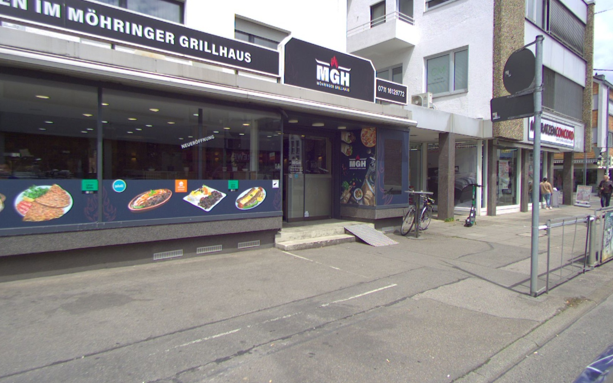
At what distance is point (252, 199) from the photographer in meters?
7.01

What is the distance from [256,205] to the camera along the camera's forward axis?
278 inches

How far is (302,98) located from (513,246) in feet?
18.0

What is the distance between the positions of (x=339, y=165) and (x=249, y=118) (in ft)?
9.67

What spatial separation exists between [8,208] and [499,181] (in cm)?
1516

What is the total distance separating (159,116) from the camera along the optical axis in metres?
8.17

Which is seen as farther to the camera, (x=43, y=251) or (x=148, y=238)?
(x=148, y=238)

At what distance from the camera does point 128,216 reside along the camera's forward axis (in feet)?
18.3

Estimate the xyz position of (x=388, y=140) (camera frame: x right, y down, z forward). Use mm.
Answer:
(2079, -1268, 9581)

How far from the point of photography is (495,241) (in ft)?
29.0

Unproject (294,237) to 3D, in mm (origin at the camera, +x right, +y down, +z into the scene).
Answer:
(-259, 916, 7747)

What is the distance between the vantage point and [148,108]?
23.8 feet

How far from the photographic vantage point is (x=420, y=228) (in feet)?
30.5

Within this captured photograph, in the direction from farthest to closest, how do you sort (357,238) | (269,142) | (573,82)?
(573,82)
(269,142)
(357,238)

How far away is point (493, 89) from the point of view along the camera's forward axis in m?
13.7

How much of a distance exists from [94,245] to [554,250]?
8668 millimetres

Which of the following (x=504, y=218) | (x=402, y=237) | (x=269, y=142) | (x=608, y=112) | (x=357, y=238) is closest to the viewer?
(x=357, y=238)

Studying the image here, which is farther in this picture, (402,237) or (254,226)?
(402,237)

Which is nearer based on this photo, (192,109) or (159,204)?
(159,204)

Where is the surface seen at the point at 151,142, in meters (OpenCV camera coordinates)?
(-6.23, -1.88, 14.82)

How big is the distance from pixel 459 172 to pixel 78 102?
13291mm

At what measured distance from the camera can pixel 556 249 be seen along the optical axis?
318 inches

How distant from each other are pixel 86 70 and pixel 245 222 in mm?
3430
